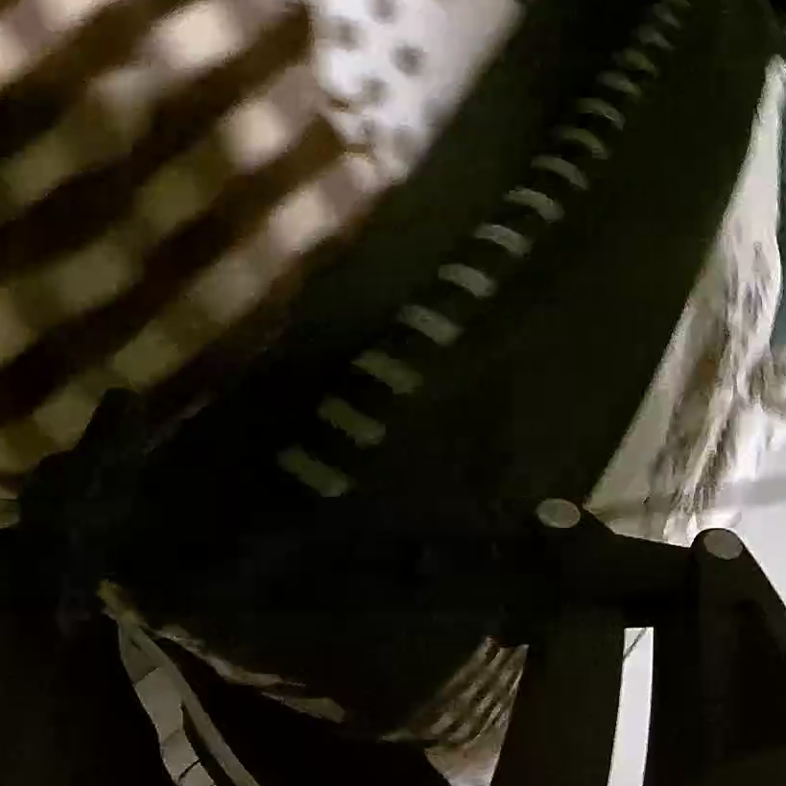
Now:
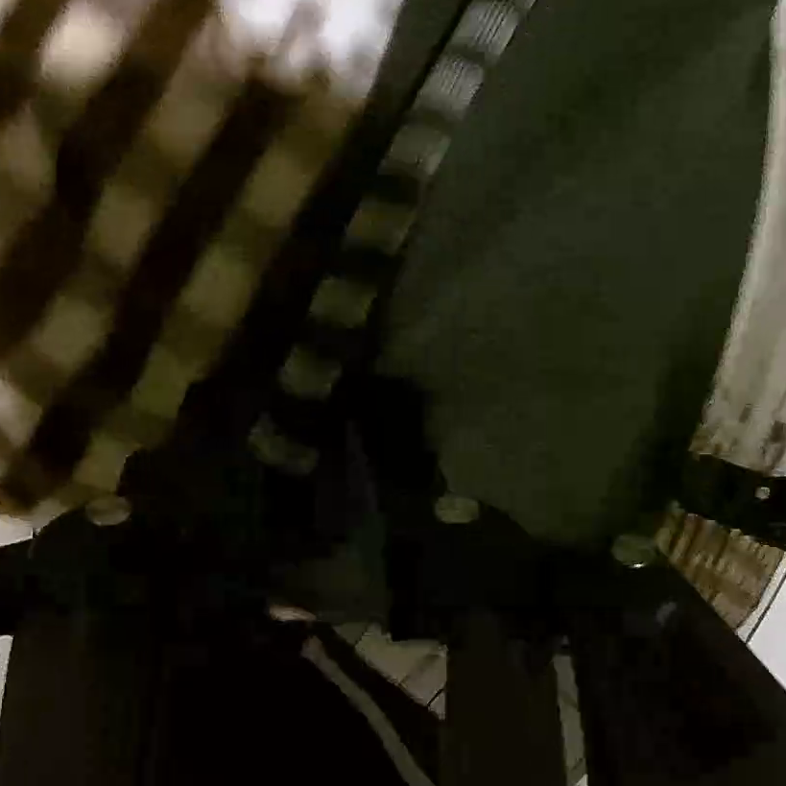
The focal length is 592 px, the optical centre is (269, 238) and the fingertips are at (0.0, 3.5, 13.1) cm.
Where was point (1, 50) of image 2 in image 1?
out of view
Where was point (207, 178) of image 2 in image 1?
[251, 193]
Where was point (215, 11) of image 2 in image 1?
[310, 55]
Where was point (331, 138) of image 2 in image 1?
[360, 201]
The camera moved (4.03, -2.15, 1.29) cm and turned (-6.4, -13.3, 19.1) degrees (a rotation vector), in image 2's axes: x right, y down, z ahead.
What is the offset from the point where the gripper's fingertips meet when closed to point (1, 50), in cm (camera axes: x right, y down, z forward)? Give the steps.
In image 1: out of view, so can't triangulate
Estimated depth ≈ 12.2 cm
Right of the camera ≈ -6.2 cm
Down from the camera ≈ -4.4 cm
From the fingertips = (right, down, depth) − fingertips = (-6.2, -4.4, 12.2) − (0.0, 3.5, 13.1) = (-6.2, -7.9, -0.9) cm
Is that point where the fingertips would close? no
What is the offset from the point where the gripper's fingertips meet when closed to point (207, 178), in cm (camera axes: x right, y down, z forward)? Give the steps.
In image 1: (251, 193)
Lens distortion: small
With the camera's turn undone = (251, 193) rotated by (6.4, 13.3, -19.1) degrees = (363, 111)
Disparity in x = 363 − 207 = 156 px
Pixels from centre = 363 − 269 = 94 px
Depth = (focal length × move right − pixels from centre × move ahead) / disparity = (592 × 4.03 − 94 × 1.29) / 156 = (2385.76 − 121.26) / 156 = 2264.5 / 156 = 14.5 cm
Right of the camera = (x − centre x) × depth / focal length = (207 − 269) × 14.5 / 592 = -1.5 cm
Down from the camera = (y − centre y) × depth / focal length = (178 − 238) × 14.5 / 592 = -1.5 cm
From the fingertips = (right, down, depth) − fingertips = (-1.5, -1.5, 14.5) − (0.0, 3.5, 13.1) = (-1.5, -5.0, 1.4) cm
Is that point where the fingertips would close? no
